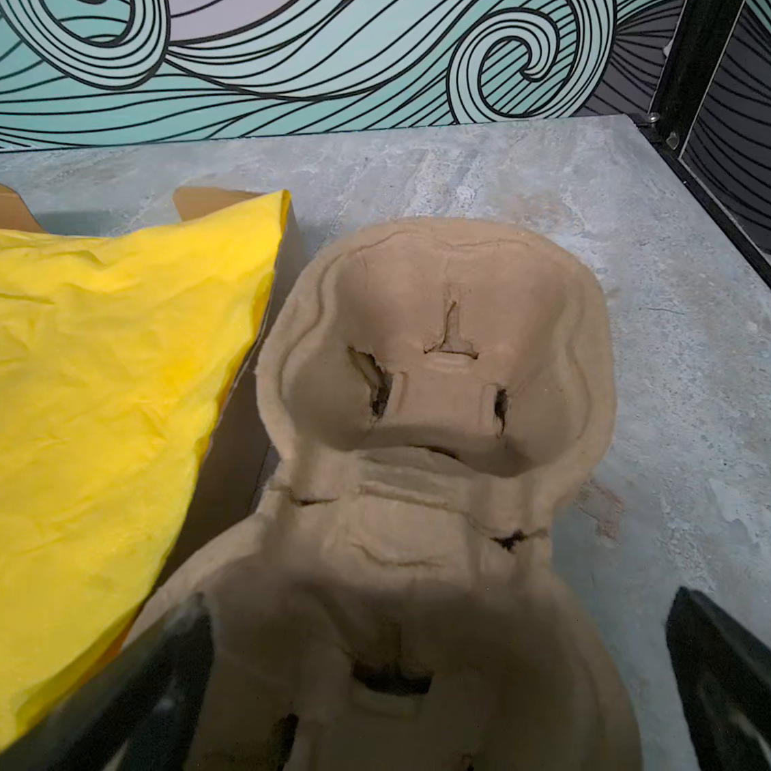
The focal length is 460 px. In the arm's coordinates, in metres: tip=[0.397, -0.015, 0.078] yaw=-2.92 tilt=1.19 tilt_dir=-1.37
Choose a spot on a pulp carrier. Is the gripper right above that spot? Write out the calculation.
Pulp carrier: pixel (445, 349)
Going straight down, the gripper lands at: (425, 681)
Gap right in the picture ≈ 0.006 m
Gap up in the picture ≈ 0.105 m
Picture right, in the arm's axes = (cos(yaw), sin(yaw)) = (cos(-2.92), sin(-2.92)) = (-0.976, -0.220)
Picture up, in the arm's axes = (-sin(yaw), cos(yaw)) = (0.220, -0.976)
Move = gap right · picture right + gap up · picture up = 0.006 · (-0.976, -0.220) + 0.105 · (0.220, -0.976) = (0.017, -0.104) m
Target = tip + move = (0.397, -0.015) + (0.017, -0.104) = (0.414, -0.119) m
Distance to move = √(0.017² + (-0.104)²) = 0.105 m
Lined up (within 0.02 m)? 0.105 ≥ 0.02, so no
